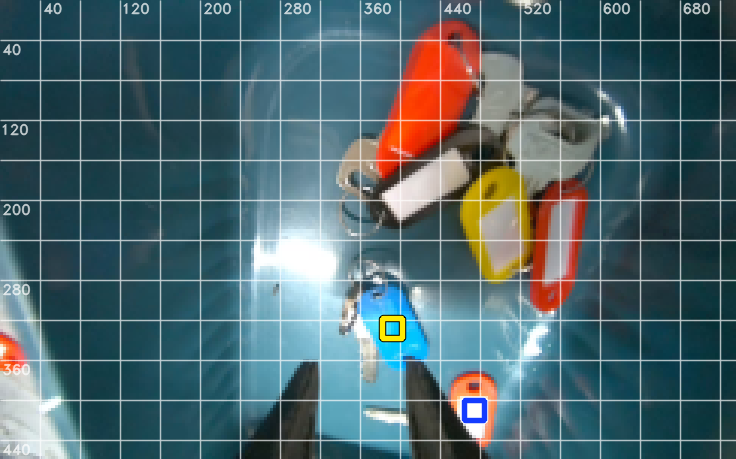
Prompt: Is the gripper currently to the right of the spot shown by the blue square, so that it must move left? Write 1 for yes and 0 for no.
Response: 0

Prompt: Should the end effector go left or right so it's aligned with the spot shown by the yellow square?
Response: Right.

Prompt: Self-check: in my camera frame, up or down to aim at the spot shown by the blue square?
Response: Down.

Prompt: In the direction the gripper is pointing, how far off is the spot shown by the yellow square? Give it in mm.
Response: 22 millimetres.

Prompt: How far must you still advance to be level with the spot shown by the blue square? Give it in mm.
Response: 16 millimetres.

